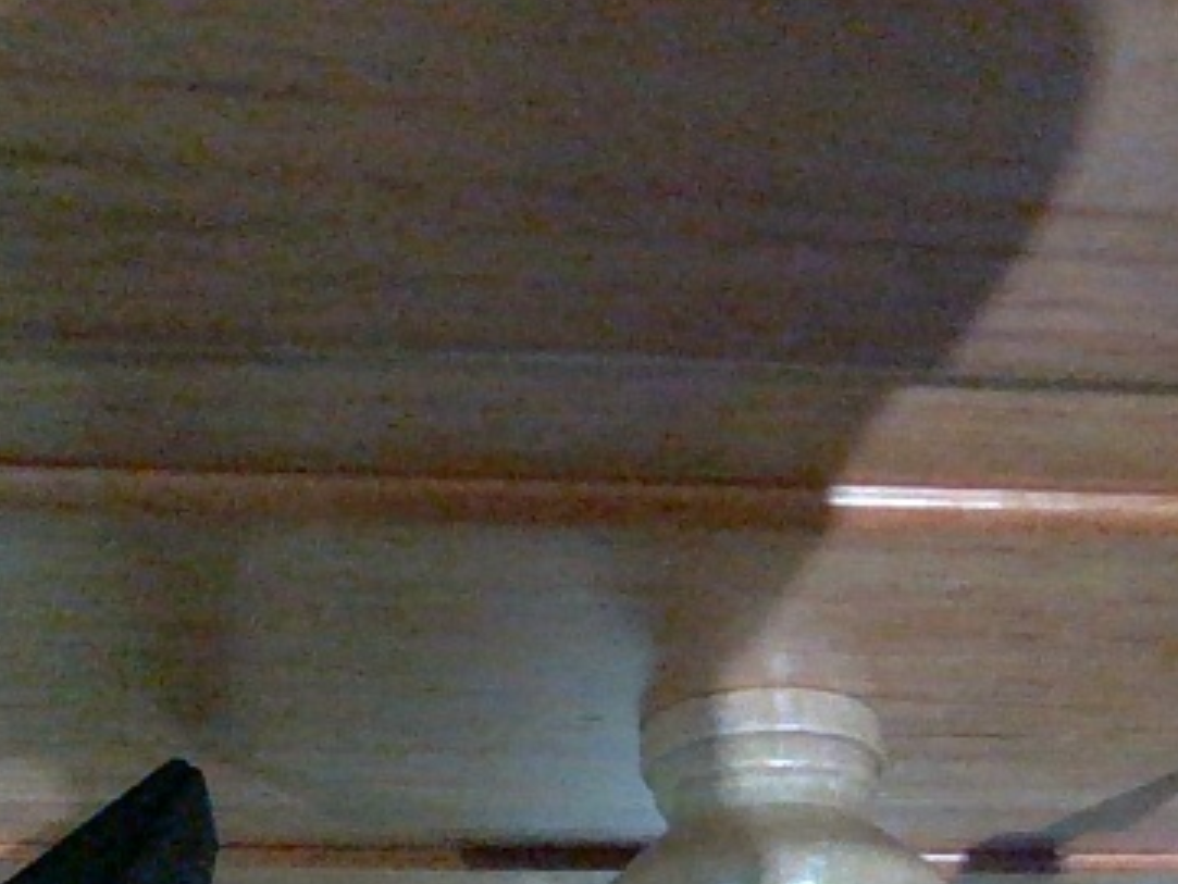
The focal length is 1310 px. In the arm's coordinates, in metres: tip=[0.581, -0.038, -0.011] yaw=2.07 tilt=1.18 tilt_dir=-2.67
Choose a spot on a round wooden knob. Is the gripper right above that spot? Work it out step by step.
Round wooden knob: pixel (775, 882)
Going straight down, the gripper lands at: (726, 821)
Error right in the image ≈ -0.001 m
Error up in the image ≈ -0.012 m
Image right, in the arm's axes = (cos(yaw), sin(yaw)) = (cos(2.07), sin(2.07)) = (-0.479, 0.878)
Image up, in the arm's axes = (-sin(yaw), cos(yaw)) = (-0.878, -0.479)
Move = error right × image right + error up × image up = -0.001 × (-0.479, 0.878) + (-0.012) × (-0.878, -0.479) = (0.011, 0.005) m
Target = tip + move = (0.581, -0.038) + (0.011, 0.005) = (0.592, -0.033) m
Length of the move = √(0.011² + 0.005²) = 0.012 m
Lined up (within 0.02 m)? 0.012 < 0.02, so yes
